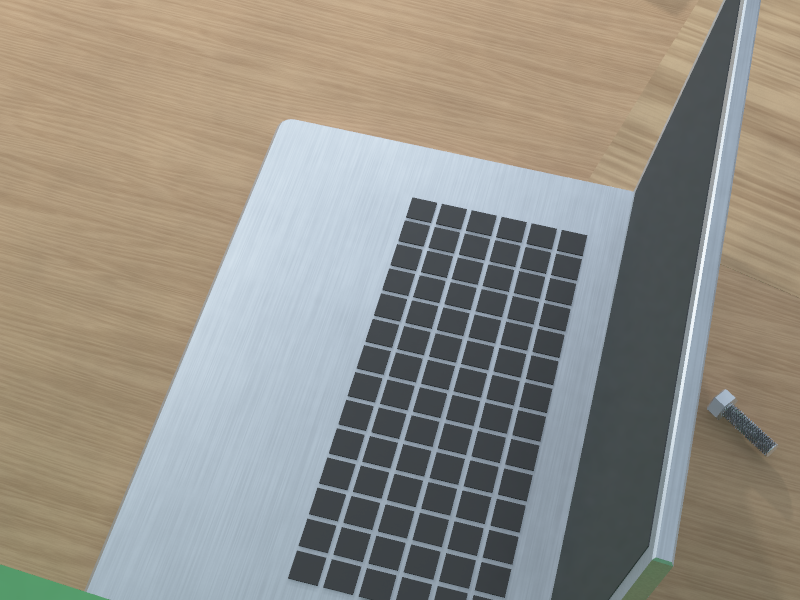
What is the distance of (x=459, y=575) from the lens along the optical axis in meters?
0.718

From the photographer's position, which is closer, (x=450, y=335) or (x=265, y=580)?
(x=265, y=580)

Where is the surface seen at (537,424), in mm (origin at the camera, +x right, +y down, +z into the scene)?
(77, 70, 771)

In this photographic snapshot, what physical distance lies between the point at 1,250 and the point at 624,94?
1.379 feet

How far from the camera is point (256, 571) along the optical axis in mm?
717

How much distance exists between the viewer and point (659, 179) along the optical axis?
768mm

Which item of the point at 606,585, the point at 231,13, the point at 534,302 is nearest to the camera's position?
the point at 606,585

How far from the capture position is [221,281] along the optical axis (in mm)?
822

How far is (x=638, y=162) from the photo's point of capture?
2.953ft

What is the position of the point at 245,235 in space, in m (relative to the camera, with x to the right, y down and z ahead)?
(-0.094, -0.039, 0.842)

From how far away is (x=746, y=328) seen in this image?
2.715 feet

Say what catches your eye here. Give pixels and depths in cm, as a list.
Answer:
- laptop [442, 372]: 78.9 cm

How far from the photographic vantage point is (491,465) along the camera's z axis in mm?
755

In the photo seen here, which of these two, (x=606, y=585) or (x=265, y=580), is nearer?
(x=606, y=585)

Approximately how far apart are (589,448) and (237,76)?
37.4cm

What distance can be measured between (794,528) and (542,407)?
0.151 metres

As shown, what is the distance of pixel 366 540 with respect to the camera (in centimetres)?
72.8

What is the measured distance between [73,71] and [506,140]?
0.296 metres
